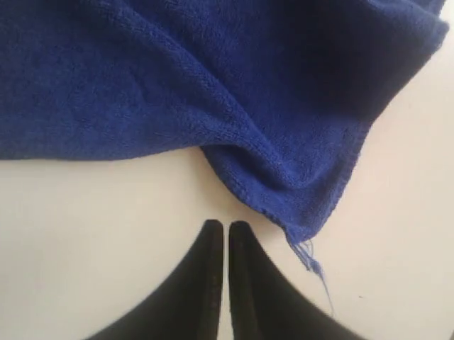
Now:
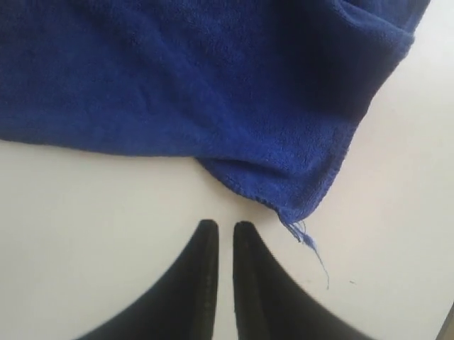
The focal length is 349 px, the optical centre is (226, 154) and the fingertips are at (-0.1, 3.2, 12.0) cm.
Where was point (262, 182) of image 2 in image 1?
[267, 191]
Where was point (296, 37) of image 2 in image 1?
[303, 24]
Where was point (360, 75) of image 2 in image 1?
[379, 72]
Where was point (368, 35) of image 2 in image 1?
[394, 21]
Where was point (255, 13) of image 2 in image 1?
out of view
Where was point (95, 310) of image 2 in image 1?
out of view
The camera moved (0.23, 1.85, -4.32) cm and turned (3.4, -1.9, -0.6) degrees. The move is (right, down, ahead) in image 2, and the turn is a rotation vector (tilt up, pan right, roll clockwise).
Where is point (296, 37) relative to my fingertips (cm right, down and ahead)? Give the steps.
In image 1: (303, 24)
Lens distortion: small
Corrected for the turn = (303, 24) rotated by (-3.4, 1.9, 0.6) degrees = (315, 47)
Shift in x = 315 - 296 = 19 px
Pixels from centre = 315 - 226 = 89 px
Depth = (focal length · move right - pixels from centre · move ahead) / shift = (349 · 0.23 - 89 · (-4.32)) / 19 = (80.27 - (-384.48)) / 19 = 464.75 / 19 = 24.5 cm
Right of the camera = (x - centre x) · depth / focal length = (296 - 226) · 24.5 / 349 = 4.9 cm
Down from the camera = (y - centre y) · depth / focal length = (37 - 154) · 24.5 / 349 = -8.2 cm
From the fingertips = (right, down, depth) - fingertips = (4.9, -8.2, 24.5) - (-0.1, 3.2, 12.0) = (5.0, -11.4, 12.5) cm
Between the fingers? no
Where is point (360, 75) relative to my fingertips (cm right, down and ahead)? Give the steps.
In image 1: (379, 72)
Lens distortion: small
Corrected for the turn = (379, 72) rotated by (-3.4, 1.9, 0.6) degrees = (392, 94)
Shift in x = 392 - 360 = 32 px
Pixels from centre = 392 - 226 = 166 px
Depth = (focal length · move right - pixels from centre · move ahead) / shift = (349 · 0.23 - 166 · (-4.32)) / 32 = (80.27 - (-717.12)) / 32 = 797.39 / 32 = 24.9 cm
Right of the camera = (x - centre x) · depth / focal length = (360 - 226) · 24.9 / 349 = 9.6 cm
Down from the camera = (y - centre y) · depth / focal length = (75 - 154) · 24.9 / 349 = -5.6 cm
From the fingertips = (right, down, depth) - fingertips = (9.6, -5.6, 24.9) - (-0.1, 3.2, 12.0) = (9.7, -8.8, 12.9) cm
Between the fingers? no
